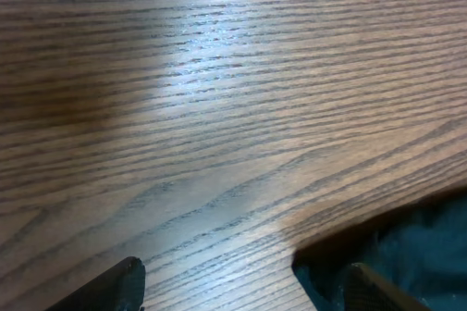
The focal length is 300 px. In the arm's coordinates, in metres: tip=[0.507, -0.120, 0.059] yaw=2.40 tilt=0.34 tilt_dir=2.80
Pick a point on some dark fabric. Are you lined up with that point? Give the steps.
Dark fabric: at (456, 254)
Where the gripper would land: (206, 194)
Offset right in the image ~ 0.176 m
Offset up in the image ~ -0.063 m
Image right, in the arm's axes = (cos(yaw), sin(yaw)) = (cos(2.40), sin(2.40)) = (-0.737, 0.675)
Image up, in the arm's axes = (-sin(yaw), cos(yaw)) = (-0.675, -0.737)
Move = offset right * image right + offset up * image up = 0.176 * (-0.737, 0.675) + (-0.063) * (-0.675, -0.737) = (-0.087, 0.165) m
New position = tip + move = (0.507, -0.120) + (-0.087, 0.165) = (0.420, 0.045) m
Length of the move = sqrt((-0.087)**2 + 0.165**2) = 0.187 m
Lined up (within 0.02 m)? 0.187 >= 0.02, so no
